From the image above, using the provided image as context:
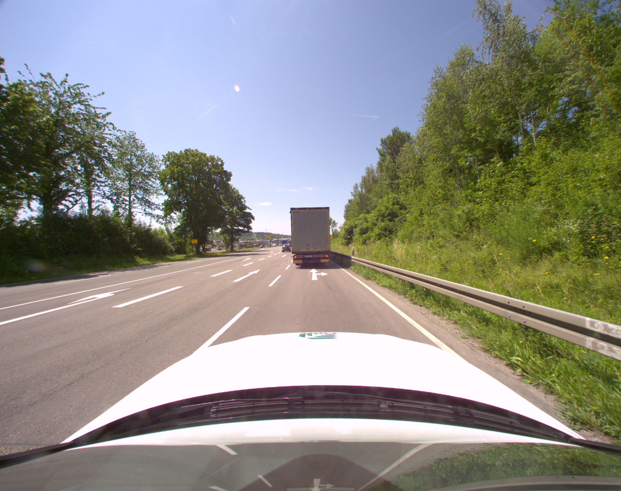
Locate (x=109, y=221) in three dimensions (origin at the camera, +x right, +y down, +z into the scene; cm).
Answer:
(-2235, -240, 2529)

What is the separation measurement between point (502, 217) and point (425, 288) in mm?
6332

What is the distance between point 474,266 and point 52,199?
31.8m

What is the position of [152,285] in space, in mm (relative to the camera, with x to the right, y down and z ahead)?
(-6586, 1673, 9428)

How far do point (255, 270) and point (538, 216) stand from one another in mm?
13618

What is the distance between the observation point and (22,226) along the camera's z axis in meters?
17.8

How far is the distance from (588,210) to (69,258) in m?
30.6

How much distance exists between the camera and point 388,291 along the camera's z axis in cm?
735

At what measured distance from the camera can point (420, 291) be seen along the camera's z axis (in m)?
6.37

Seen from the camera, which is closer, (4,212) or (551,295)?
(551,295)

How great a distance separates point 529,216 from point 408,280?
5334 mm

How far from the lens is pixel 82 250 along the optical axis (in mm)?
21016

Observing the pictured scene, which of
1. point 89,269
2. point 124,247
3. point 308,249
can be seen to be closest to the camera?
point 308,249

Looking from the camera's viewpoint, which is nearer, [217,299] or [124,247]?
[217,299]

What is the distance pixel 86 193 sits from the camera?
22183mm

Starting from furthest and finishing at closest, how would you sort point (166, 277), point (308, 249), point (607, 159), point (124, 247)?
point (124, 247)
point (308, 249)
point (166, 277)
point (607, 159)

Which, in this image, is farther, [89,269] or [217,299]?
[89,269]

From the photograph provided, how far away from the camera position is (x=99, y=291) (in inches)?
333

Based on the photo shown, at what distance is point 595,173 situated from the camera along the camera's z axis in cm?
696

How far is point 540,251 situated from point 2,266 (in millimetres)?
27881

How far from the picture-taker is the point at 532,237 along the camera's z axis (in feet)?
23.2

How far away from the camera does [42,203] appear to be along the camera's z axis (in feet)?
66.5

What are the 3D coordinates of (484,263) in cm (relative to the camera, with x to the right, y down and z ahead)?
(555, 62, 759)
